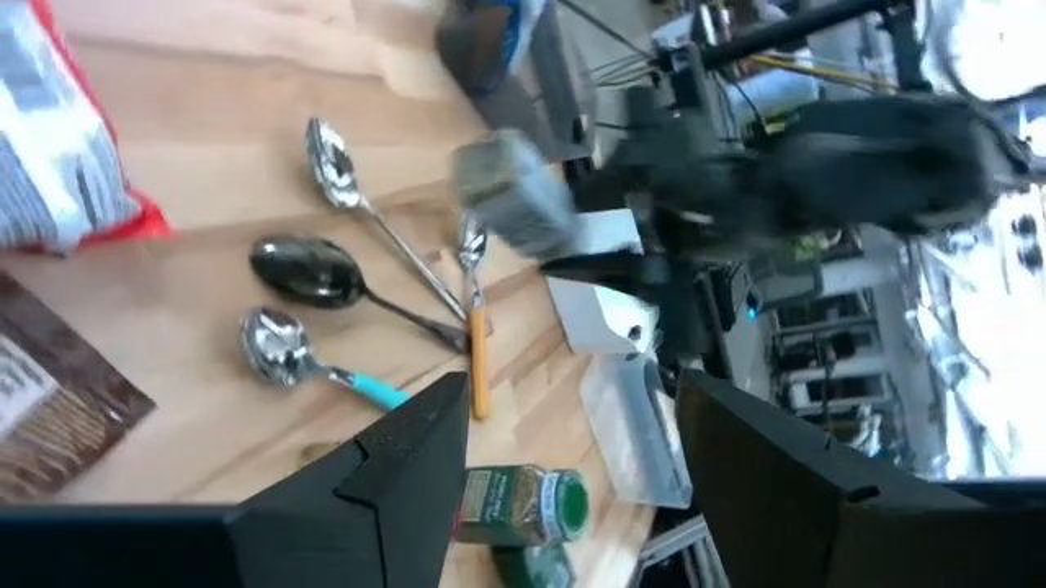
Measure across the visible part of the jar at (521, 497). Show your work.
Real size ~ 5.1 cm
Edges: (521, 466), (521, 546)
Size in the image = 546 - 466 = 80 px
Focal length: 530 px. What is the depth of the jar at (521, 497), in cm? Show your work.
Distance = focal length * real size / size in the image = 530 * 5.1 / 80 = 33.8 cm
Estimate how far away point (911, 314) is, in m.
4.113
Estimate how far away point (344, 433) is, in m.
0.325
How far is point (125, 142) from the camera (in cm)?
24.8
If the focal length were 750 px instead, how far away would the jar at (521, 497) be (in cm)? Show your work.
Distance = focal length * real size / size in the image = 750 * 5.1 / 80 = 47.8 cm
